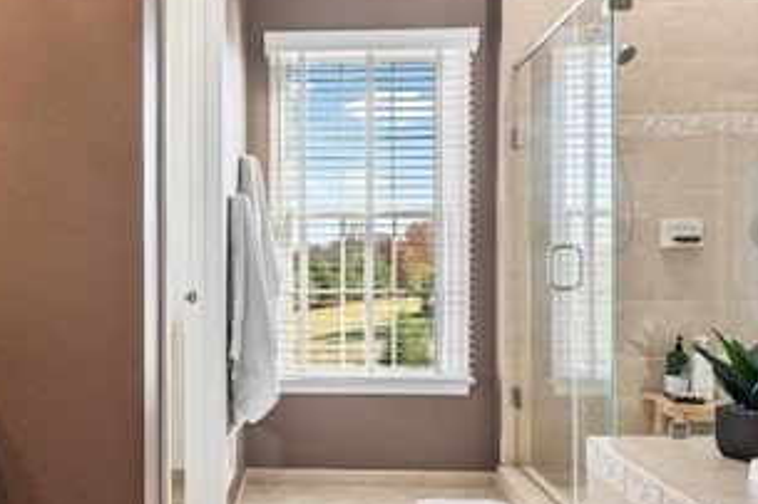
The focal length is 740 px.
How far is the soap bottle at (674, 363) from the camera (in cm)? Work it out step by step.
Edge pixels: (677, 335), (675, 398)
Actual size ≈ 24.6 cm
Size in the image = sqrt((677 - 675)^2 + (398 - 335)^2) = 63 px
Distance from the camera = focal length * actual size / size in the image = 740 * 24.6 / 63 = 289.0 cm
